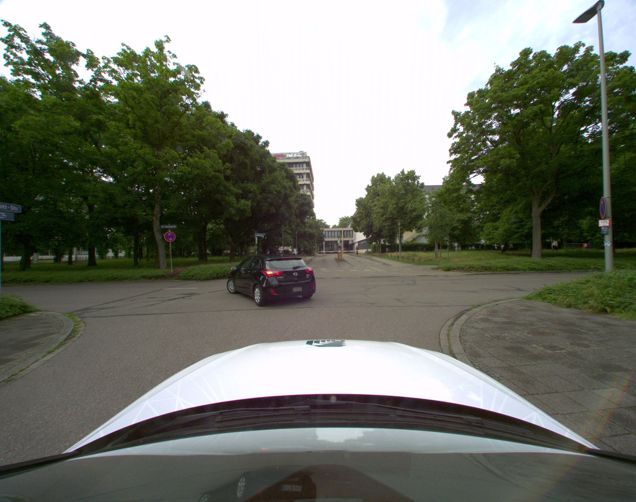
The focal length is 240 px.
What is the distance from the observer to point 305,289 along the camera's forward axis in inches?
266

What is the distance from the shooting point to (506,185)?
16.3 metres

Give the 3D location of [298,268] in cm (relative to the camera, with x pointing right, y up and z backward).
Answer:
(-70, -54, -684)

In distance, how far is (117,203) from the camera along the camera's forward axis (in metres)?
13.8

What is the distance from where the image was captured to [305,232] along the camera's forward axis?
47154 millimetres

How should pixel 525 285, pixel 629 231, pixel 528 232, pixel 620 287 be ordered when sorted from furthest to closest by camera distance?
pixel 629 231 > pixel 528 232 > pixel 525 285 > pixel 620 287

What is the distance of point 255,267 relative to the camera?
24.2 feet

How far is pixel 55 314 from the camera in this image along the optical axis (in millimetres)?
6466

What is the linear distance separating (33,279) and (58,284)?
188cm

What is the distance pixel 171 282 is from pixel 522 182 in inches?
881

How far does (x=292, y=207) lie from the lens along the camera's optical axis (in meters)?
21.3

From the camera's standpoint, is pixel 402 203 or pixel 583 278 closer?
pixel 583 278

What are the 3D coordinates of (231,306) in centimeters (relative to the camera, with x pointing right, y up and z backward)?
(-266, -163, -692)

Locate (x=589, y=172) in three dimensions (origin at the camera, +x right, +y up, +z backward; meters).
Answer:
(19.32, 5.53, -17.18)

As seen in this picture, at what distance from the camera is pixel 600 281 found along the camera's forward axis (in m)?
5.93

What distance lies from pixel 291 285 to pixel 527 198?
78.2 ft

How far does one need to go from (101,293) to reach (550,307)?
15.4 metres

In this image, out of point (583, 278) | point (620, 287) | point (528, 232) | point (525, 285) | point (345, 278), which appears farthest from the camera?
point (528, 232)

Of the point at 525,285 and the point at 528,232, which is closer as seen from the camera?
the point at 525,285

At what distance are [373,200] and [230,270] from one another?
29.9m

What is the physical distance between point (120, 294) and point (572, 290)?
14940mm

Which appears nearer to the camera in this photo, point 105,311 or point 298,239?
point 105,311

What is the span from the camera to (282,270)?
665 centimetres
